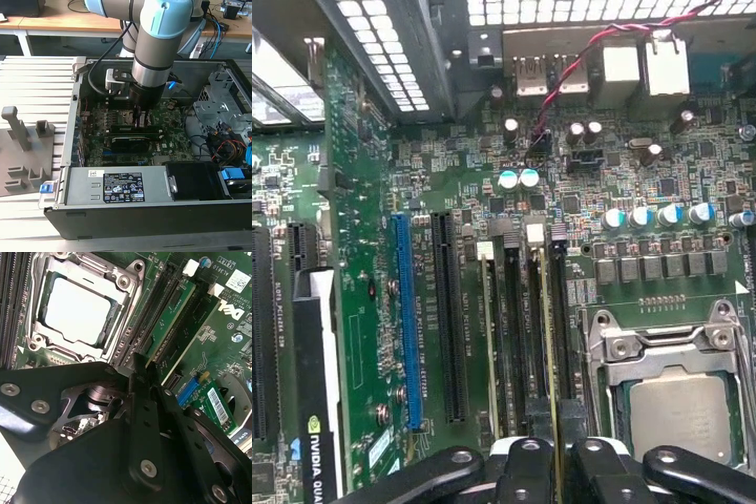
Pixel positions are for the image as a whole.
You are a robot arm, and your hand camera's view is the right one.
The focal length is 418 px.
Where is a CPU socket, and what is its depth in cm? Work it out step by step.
Location: (678, 405)
Opposite edges: (590, 402), (754, 388)
Span in pixels = sqrt((754 - 590)**2 + (402 - 388)**2) = 165 px
Actual span ~ 7.6 cm
Depth = focal length * actual span / span in pixels = 418 * 7.6 / 165 = 19.3 cm
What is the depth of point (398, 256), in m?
0.175
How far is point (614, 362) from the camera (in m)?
0.183
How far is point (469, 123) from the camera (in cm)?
19.1
